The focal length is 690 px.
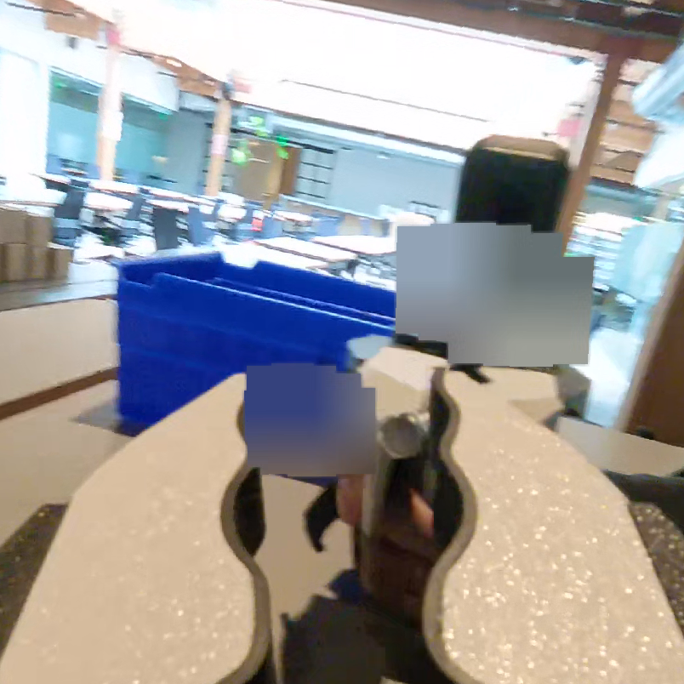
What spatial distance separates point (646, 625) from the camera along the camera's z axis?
7.3cm

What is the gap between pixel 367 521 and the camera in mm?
227

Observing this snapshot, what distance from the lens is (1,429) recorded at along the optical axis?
1.336 feet

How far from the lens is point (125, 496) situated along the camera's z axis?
0.307 ft

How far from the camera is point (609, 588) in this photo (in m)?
0.08
